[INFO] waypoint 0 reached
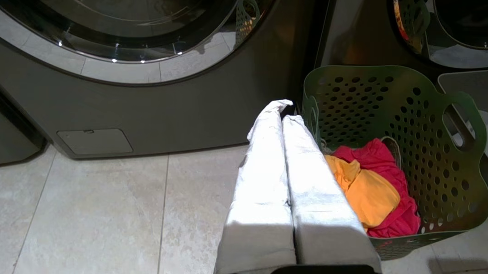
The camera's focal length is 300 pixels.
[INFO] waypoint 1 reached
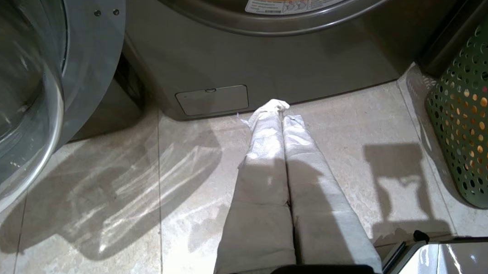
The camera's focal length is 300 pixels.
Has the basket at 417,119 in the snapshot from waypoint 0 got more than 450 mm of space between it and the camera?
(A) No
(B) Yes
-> B
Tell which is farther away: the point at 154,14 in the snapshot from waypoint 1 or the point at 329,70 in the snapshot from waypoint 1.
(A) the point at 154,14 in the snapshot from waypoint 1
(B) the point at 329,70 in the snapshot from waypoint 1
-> B
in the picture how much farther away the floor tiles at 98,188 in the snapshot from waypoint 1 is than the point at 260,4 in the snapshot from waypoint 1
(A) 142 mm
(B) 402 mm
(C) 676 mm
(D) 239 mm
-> D
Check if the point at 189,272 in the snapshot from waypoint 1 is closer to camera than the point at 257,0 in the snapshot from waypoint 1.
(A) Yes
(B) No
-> B
